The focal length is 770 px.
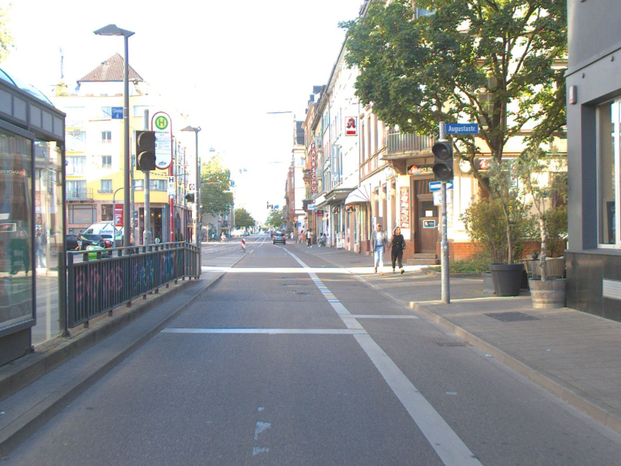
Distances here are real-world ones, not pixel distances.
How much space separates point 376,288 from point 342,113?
38.0 metres

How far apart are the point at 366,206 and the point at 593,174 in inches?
1199

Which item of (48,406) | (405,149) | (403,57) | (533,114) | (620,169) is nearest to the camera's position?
(48,406)

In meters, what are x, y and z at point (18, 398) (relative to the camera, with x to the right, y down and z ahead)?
(-2.43, 1.31, 6.42)

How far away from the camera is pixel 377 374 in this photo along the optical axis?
8.15 m

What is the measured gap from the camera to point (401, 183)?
106 feet

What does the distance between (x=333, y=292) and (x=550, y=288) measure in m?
6.49

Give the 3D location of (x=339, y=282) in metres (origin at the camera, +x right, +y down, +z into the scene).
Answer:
(0.86, 1.41, 22.89)

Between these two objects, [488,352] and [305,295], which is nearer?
[488,352]

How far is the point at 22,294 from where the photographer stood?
7.34m

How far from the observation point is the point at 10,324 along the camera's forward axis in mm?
7033

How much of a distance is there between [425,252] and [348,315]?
711 inches

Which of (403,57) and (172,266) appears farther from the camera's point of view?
(403,57)

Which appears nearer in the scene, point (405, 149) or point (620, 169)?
point (620, 169)

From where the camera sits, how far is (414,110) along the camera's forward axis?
85.4ft

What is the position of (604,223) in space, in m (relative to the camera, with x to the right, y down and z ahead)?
(4.98, -0.15, 13.19)

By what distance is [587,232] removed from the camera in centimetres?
1305

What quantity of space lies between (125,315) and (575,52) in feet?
28.6

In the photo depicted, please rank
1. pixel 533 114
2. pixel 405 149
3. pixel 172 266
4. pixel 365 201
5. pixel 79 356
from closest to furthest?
1. pixel 79 356
2. pixel 172 266
3. pixel 533 114
4. pixel 405 149
5. pixel 365 201

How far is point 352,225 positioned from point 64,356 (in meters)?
45.0

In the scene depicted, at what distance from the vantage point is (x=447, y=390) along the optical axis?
24.2ft

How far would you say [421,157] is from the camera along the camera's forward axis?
104 feet

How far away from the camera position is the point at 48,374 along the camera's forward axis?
7451mm
